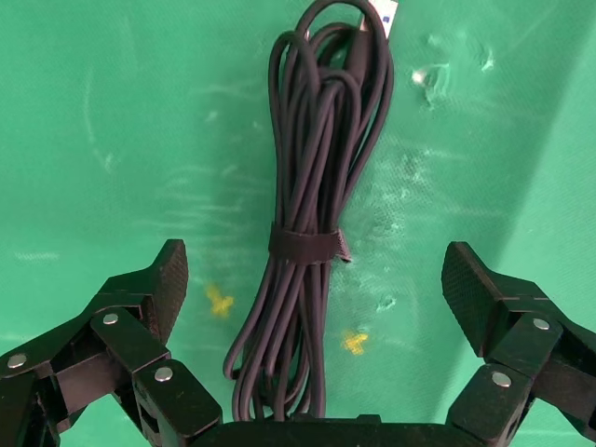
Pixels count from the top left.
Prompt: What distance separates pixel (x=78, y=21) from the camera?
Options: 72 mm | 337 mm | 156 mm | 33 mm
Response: 156 mm

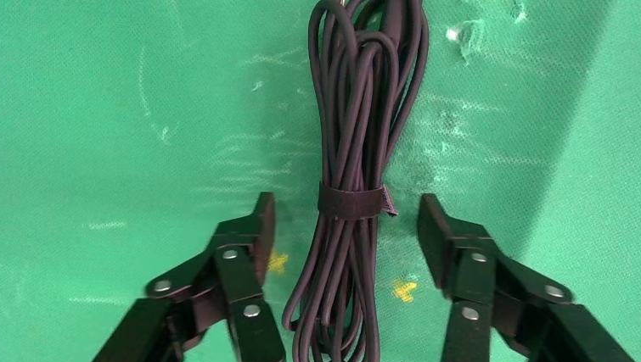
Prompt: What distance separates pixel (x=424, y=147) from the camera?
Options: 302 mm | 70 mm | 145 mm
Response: 145 mm

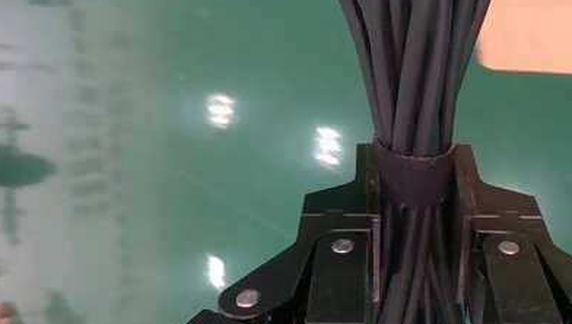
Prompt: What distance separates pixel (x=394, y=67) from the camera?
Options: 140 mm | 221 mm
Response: 140 mm

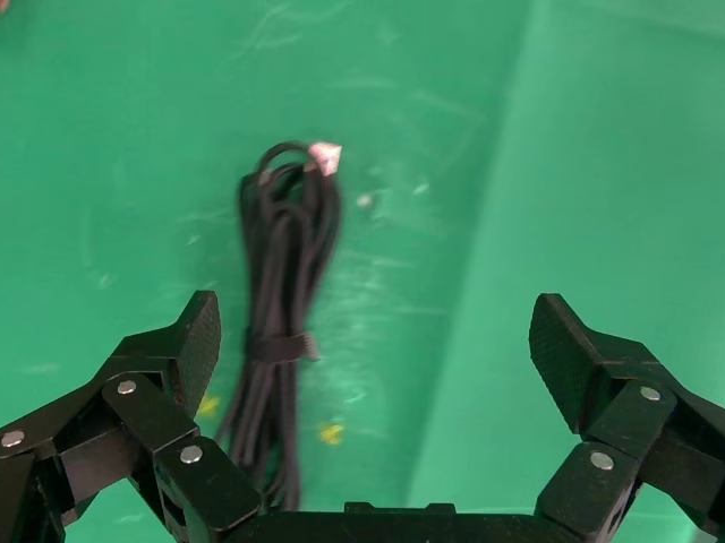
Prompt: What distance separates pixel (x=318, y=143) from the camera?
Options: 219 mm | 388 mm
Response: 219 mm

